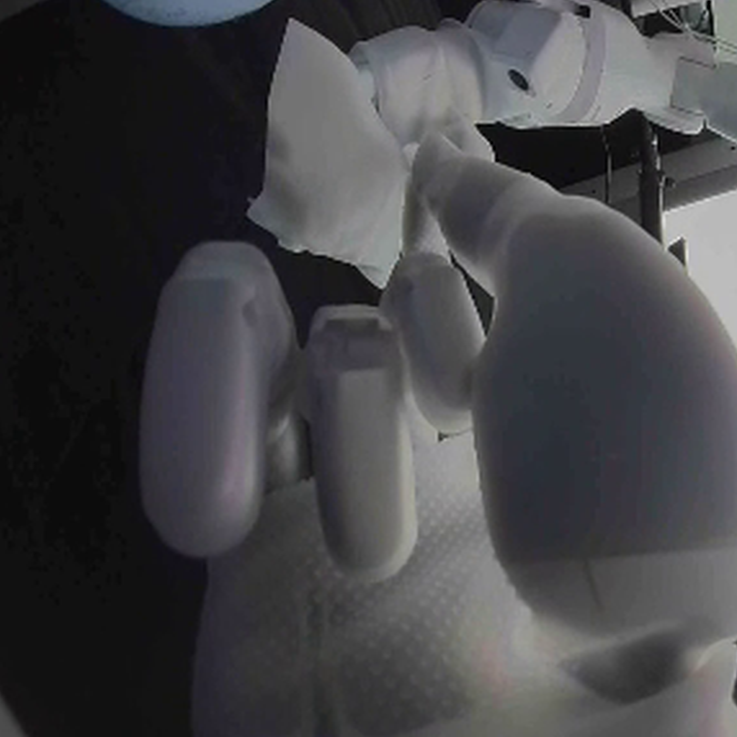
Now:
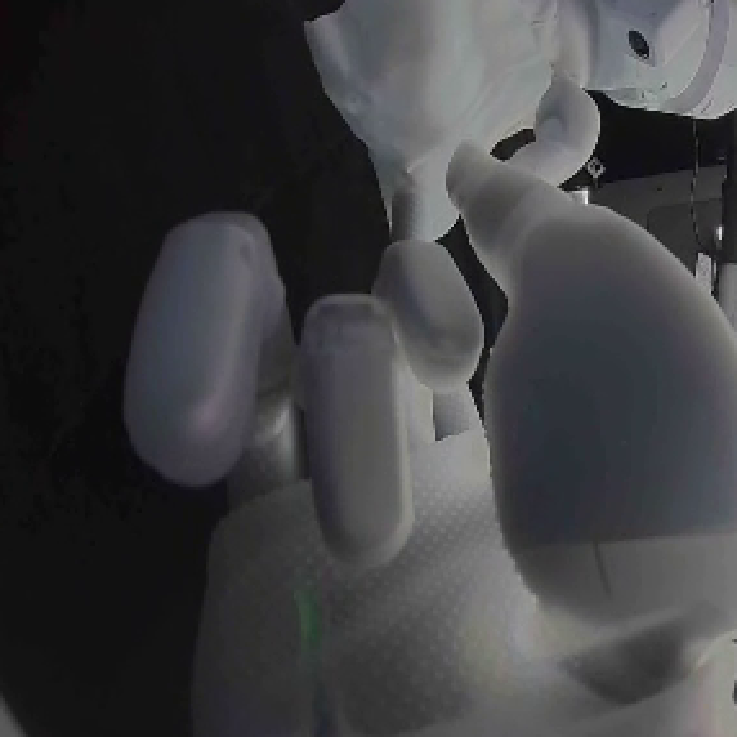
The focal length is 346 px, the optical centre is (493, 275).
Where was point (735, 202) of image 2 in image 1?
[651, 195]
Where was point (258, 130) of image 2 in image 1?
[184, 195]
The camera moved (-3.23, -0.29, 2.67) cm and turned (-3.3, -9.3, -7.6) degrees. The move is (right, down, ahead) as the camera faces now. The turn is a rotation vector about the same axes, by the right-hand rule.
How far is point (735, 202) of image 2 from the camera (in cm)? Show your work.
In image 1: (651, 195)
Lens distortion: too large to triangulate
Depth ≈ 56.4 cm
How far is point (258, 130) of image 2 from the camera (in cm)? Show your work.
In image 1: (184, 195)
Lens distortion: too large to triangulate
Depth ≈ 52.0 cm
